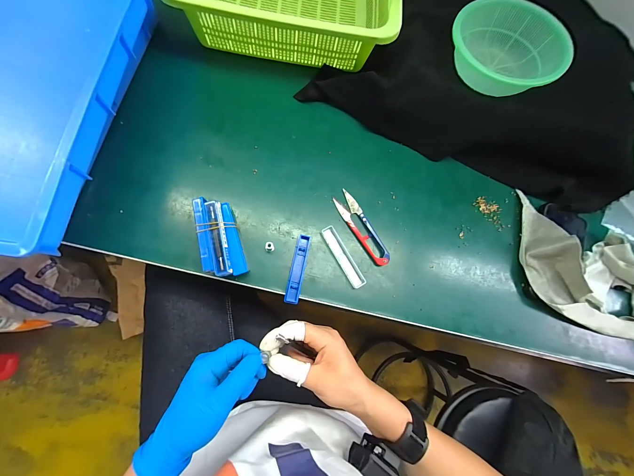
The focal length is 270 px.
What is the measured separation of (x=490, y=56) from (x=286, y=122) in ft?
1.158

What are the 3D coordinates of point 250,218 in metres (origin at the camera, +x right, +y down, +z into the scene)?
(-0.091, -0.027, 0.366)

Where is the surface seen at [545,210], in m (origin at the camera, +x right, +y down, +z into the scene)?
(0.368, -0.044, 0.430)

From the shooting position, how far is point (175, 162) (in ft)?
1.209

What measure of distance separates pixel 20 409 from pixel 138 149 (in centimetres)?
118.7

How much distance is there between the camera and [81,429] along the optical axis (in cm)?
93.2

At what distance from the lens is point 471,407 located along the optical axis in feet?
1.829

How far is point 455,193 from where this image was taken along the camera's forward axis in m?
0.425

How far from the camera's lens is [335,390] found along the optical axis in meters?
0.267

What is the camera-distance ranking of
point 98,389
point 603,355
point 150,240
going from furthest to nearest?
point 98,389, point 603,355, point 150,240

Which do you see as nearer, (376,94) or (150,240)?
(150,240)

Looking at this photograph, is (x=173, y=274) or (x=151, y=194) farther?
(x=173, y=274)

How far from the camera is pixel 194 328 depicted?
0.412 meters

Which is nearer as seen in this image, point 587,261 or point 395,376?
point 587,261

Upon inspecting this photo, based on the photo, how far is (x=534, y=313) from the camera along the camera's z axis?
1.262ft

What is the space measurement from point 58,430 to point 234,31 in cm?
134.8

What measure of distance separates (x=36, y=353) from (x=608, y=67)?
5.639 feet

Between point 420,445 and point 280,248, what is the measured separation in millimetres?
277

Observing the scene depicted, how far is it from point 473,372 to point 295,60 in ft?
2.762

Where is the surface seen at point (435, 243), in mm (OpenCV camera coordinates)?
(176, 9, 395)

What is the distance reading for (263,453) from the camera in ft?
0.878

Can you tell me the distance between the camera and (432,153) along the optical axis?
422 millimetres

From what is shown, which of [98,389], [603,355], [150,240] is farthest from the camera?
[98,389]
